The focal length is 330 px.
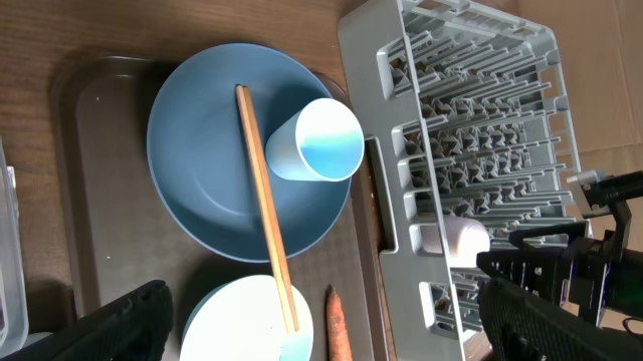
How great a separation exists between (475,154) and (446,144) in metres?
0.07

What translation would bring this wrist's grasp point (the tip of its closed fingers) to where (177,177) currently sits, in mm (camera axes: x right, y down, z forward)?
(-127, -36, 189)

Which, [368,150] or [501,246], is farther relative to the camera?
[501,246]

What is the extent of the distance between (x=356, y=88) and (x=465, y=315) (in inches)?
14.64

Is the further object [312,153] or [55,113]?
[312,153]

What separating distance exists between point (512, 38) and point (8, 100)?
713 millimetres

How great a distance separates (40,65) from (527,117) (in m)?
0.76

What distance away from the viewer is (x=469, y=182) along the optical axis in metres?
0.56

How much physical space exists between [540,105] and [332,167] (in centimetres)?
57.9

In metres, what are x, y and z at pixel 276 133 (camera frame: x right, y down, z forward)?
(-0.047, -0.047, 0.322)

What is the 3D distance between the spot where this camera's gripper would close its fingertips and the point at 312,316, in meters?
0.29

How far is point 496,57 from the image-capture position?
0.60m

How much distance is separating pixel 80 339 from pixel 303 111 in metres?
0.24

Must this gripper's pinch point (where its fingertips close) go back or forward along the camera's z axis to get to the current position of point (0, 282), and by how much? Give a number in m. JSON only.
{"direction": "forward", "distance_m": 0.066}

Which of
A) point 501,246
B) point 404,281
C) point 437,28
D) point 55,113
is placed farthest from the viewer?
point 501,246

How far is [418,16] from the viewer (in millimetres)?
448

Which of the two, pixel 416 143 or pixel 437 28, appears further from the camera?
pixel 437 28

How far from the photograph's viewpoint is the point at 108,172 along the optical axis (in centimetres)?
26.6

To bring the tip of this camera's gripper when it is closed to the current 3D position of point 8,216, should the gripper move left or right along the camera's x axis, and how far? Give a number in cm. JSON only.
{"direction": "left", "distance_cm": 20.2}

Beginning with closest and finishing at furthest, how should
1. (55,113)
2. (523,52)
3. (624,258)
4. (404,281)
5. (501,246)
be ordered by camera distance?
(55,113)
(624,258)
(404,281)
(501,246)
(523,52)

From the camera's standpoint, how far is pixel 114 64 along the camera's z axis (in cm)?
27.5

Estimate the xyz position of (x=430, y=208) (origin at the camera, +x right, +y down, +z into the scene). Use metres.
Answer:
(0.125, 0.032, 0.382)

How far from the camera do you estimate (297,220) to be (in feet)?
1.15

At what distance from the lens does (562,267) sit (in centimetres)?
26.5

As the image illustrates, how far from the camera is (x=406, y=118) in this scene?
375 mm

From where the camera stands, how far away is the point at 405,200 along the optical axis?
39.3 cm

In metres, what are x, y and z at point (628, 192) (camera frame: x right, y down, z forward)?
(0.254, 0.009, 0.269)
